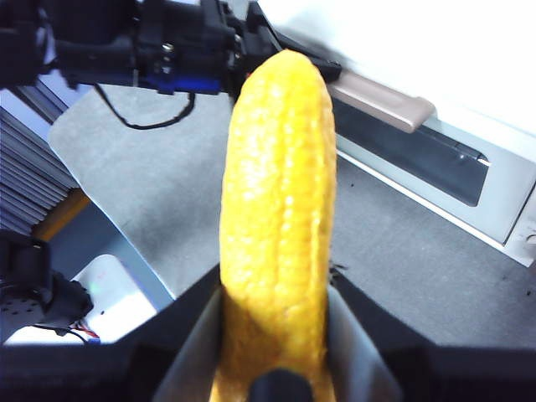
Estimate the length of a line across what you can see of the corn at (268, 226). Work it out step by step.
Actual size ≈ 3.2 cm
Endpoints: (219, 226), (331, 226)
Size in pixels = 331 - 219 = 112 px
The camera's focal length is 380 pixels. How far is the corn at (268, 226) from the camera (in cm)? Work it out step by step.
Distance = focal length · actual size / size in pixels = 380 · 3.2 / 112 = 10.9 cm
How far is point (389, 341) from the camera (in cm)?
8.2
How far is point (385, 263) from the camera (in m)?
0.42
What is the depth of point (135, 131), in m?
0.65
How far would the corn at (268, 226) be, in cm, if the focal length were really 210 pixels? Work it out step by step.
Distance = focal length · actual size / size in pixels = 210 · 3.2 / 112 = 6.0 cm
